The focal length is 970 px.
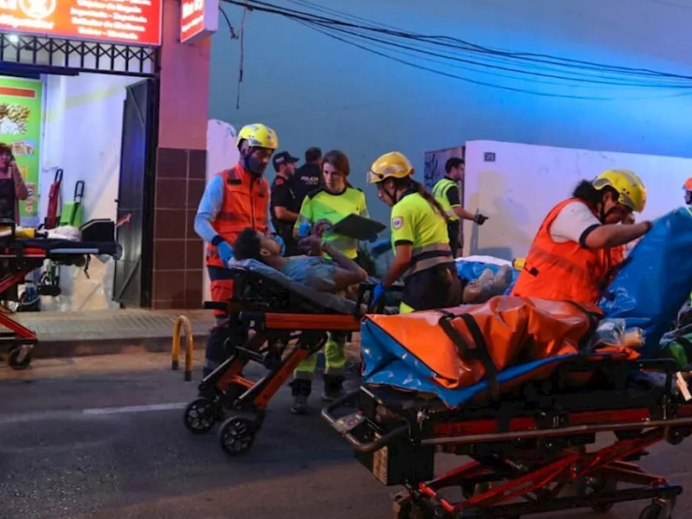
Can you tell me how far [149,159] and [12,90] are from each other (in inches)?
146

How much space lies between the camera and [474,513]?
3767 mm

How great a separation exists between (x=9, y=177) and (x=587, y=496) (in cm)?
871

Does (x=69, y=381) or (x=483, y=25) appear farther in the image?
(x=483, y=25)

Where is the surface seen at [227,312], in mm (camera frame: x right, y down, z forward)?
(-705, 321, 5889)

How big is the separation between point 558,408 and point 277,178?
7.07 m

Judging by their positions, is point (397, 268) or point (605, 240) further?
point (397, 268)

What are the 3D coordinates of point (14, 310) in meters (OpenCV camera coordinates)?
(-3.87, 0.61, 11.67)

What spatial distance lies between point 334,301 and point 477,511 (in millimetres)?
2201

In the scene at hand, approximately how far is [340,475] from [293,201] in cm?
550

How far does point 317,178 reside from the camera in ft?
34.7

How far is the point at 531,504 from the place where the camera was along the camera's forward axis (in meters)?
3.90

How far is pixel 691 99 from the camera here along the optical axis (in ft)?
59.7

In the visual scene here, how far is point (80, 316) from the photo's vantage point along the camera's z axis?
36.2ft

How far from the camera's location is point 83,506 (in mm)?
4683

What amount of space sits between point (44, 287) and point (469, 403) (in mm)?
7049

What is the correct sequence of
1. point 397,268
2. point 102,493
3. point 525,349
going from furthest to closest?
point 397,268
point 102,493
point 525,349

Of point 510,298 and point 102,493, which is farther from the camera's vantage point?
point 102,493

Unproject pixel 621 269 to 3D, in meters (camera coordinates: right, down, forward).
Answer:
(1.28, 0.04, 4.43)

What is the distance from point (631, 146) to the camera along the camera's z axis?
18373 mm

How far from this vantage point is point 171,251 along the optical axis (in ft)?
38.2

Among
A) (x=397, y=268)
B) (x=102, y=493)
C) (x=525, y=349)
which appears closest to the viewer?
(x=525, y=349)

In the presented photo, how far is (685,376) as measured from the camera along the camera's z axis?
4091 mm
